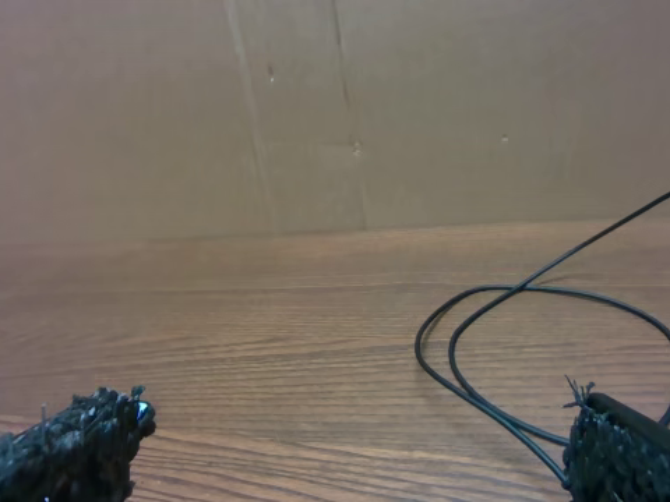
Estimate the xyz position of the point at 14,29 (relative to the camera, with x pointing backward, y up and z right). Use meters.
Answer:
(-0.685, 0.326, -0.470)

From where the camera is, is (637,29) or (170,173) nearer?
(637,29)

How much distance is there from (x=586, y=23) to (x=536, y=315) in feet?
1.11

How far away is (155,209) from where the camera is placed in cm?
75.3

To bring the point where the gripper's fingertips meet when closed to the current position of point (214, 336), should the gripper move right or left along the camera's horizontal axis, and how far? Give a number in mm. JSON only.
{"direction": "left", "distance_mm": 129}

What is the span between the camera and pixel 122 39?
0.65m

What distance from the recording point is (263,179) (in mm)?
677

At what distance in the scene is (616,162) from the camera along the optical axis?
0.54m

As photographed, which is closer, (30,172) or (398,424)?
(398,424)

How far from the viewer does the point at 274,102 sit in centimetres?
62.3

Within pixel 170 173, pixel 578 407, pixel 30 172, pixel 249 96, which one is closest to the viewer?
pixel 578 407

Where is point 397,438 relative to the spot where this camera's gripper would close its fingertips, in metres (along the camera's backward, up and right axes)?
(-0.220, -0.097, 0.039)

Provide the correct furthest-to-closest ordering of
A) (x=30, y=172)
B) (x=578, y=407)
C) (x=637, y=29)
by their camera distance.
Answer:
(x=30, y=172), (x=637, y=29), (x=578, y=407)

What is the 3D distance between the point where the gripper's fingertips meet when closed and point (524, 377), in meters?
0.29

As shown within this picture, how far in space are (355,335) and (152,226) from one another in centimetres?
48.2

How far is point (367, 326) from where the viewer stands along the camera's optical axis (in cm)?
44.2

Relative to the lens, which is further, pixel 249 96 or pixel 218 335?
pixel 249 96

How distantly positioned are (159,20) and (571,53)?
0.53m

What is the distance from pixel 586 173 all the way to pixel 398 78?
0.870 ft

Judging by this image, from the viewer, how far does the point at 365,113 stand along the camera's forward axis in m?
0.60

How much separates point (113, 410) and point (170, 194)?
2.270ft

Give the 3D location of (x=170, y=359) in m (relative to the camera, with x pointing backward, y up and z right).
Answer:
(-0.452, -0.106, -0.160)

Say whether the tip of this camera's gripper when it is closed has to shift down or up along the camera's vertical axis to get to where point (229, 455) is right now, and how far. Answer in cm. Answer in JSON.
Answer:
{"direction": "down", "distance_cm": 11.3}

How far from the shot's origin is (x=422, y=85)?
56.1cm

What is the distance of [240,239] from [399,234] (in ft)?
0.83

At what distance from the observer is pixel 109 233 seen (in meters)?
0.80

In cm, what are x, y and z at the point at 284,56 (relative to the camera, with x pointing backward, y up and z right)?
(-59.3, 25.4, -6.6)
